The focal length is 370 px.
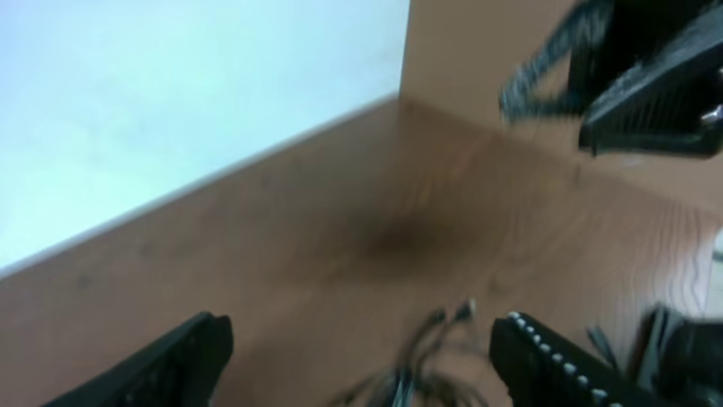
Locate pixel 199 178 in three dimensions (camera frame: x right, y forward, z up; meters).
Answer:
(-0.319, 0.710, 0.050)

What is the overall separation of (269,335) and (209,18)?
19.77 inches

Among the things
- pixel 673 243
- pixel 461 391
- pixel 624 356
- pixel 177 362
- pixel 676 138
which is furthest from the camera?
pixel 673 243

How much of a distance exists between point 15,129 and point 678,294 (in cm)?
97.1

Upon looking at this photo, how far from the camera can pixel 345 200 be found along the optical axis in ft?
2.289

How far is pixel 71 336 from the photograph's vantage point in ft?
1.501

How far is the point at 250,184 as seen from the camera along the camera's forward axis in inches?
28.33

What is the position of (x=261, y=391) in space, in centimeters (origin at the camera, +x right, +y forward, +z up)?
(-11.8, 42.0, -21.6)

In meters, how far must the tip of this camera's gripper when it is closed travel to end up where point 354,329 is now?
0.417

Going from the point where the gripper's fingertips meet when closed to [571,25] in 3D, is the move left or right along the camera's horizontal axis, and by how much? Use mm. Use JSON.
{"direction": "right", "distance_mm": 111}

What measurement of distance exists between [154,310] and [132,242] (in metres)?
0.152

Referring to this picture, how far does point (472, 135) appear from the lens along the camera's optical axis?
92.9cm

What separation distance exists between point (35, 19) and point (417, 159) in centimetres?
65.4

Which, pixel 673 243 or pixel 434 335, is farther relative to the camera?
pixel 673 243

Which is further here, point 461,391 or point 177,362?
point 461,391

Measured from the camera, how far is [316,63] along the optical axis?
80.9 cm

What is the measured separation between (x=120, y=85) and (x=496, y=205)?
0.664 meters

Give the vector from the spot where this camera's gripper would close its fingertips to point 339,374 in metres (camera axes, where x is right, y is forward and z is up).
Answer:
(-0.029, 0.346, -0.172)

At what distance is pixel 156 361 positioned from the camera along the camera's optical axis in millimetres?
65

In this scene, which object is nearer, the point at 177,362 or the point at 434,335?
the point at 177,362

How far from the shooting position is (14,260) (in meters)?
0.529

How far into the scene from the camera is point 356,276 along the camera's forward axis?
1.831 ft

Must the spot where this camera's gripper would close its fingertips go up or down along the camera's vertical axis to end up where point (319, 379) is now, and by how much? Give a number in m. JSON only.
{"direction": "down", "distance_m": 0.175}

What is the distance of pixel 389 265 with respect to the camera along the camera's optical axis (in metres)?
0.580

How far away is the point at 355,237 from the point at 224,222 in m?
0.229

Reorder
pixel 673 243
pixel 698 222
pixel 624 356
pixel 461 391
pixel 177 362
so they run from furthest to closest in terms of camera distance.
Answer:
pixel 698 222 > pixel 673 243 > pixel 624 356 > pixel 461 391 > pixel 177 362

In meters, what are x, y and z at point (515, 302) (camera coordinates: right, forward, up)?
(0.222, 0.536, -0.144)
